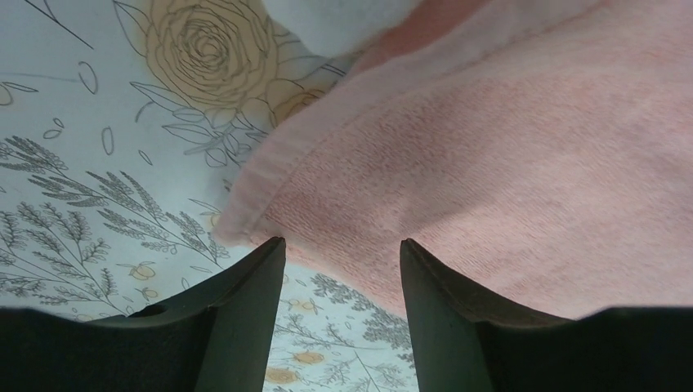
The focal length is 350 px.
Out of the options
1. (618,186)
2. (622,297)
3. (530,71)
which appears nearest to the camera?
(530,71)

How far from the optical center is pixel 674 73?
11.6 centimetres

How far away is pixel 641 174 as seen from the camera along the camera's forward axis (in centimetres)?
14.0

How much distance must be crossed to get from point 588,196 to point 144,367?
0.542 feet

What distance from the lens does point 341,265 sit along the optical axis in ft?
0.54

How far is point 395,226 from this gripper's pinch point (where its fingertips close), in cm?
2.5

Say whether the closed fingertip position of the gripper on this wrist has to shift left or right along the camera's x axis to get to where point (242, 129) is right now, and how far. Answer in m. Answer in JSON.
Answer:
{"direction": "left", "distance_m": 0.037}

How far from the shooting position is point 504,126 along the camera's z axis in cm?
12.9

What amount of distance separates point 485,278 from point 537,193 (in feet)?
0.17

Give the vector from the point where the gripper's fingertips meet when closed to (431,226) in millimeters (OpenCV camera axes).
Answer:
(40, -8, 7)

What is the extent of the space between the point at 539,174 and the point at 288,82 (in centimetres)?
10.4

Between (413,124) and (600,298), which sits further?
(600,298)

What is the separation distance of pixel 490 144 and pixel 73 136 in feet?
0.52

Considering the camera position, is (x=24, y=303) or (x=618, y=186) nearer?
(x=618, y=186)

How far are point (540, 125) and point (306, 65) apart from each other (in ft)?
0.29

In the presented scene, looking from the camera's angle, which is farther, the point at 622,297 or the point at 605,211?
the point at 622,297

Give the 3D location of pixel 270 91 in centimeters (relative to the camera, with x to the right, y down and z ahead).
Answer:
(-2.7, -3.7, 12.1)

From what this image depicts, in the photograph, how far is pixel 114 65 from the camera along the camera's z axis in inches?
4.47

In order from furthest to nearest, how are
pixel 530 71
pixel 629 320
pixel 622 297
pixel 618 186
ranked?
1. pixel 622 297
2. pixel 618 186
3. pixel 530 71
4. pixel 629 320

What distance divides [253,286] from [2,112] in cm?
11.2

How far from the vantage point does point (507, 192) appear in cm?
14.5

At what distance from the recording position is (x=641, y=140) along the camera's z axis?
0.13 metres

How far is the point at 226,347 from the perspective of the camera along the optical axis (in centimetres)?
7.9

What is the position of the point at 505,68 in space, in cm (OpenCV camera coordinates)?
(5.2, -4.3, 11.5)

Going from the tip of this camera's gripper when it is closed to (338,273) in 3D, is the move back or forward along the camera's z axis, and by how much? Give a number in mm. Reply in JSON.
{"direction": "forward", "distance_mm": 21}

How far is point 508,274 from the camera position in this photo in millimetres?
174

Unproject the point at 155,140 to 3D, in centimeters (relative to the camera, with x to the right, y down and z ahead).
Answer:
(-7.3, -2.2, 13.2)
